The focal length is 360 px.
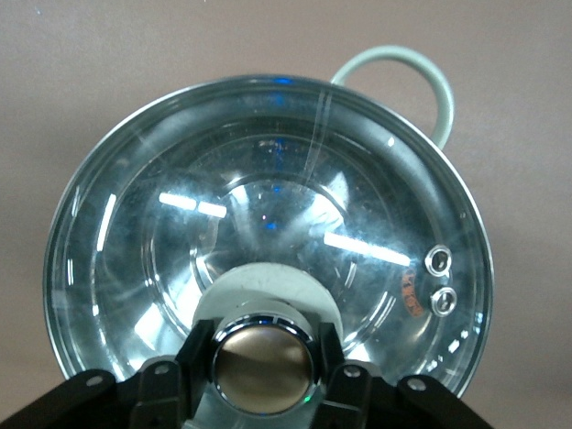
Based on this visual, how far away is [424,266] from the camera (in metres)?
0.199

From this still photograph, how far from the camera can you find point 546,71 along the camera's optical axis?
0.978 ft

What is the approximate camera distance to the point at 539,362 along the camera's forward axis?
1.149ft

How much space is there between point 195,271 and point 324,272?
0.080m

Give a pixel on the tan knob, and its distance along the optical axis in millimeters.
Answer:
(262, 364), 131 millimeters

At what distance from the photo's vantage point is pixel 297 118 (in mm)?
186

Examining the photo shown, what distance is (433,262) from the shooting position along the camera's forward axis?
197 mm

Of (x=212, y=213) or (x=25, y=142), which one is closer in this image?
(x=212, y=213)

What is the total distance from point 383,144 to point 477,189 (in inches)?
7.06

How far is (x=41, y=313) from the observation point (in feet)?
1.111

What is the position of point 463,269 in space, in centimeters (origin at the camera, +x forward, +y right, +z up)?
(19.5, 9.8, -3.1)

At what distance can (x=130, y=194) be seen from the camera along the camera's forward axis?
0.640ft

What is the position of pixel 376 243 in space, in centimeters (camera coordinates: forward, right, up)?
(20.9, 5.3, -1.7)

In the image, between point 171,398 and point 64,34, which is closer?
point 171,398

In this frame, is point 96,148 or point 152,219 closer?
point 96,148

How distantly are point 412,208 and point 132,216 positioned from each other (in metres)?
0.158

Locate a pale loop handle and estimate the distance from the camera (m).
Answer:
(431, 70), 0.296 m

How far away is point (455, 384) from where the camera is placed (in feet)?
0.655

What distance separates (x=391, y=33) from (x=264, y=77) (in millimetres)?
171
